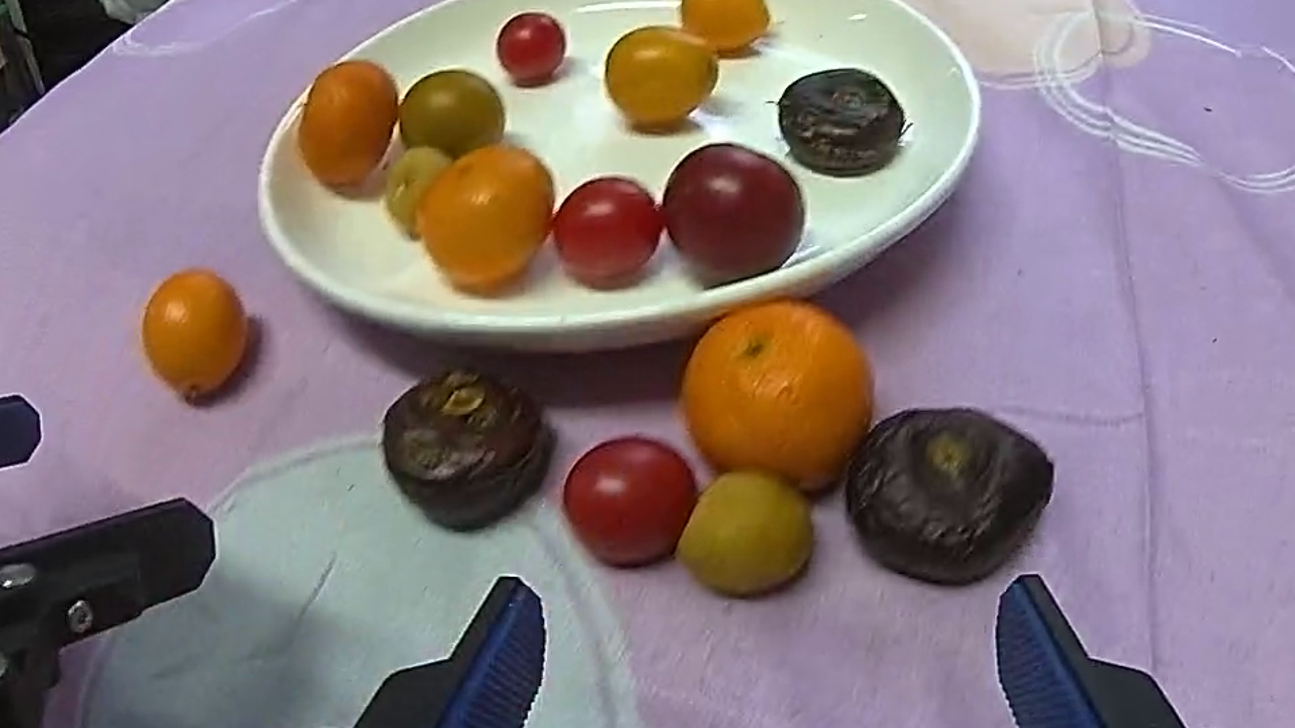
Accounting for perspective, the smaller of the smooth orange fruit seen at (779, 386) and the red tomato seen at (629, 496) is the red tomato.
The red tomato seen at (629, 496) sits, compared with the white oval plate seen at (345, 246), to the right in the photo.
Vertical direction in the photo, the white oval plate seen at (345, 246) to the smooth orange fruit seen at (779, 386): down.
